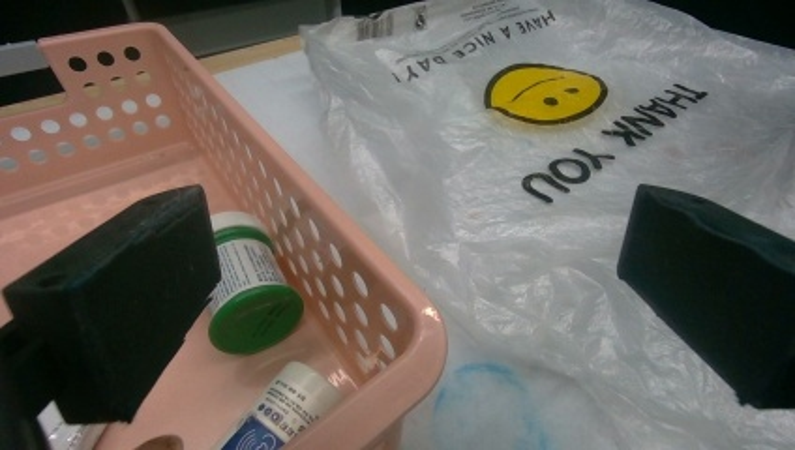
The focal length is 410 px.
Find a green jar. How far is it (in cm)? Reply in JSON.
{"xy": [255, 306], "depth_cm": 16.3}
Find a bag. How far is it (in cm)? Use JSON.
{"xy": [518, 107], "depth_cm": 33.6}
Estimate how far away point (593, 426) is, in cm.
16.0
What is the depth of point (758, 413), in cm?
16.5
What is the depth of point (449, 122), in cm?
32.0
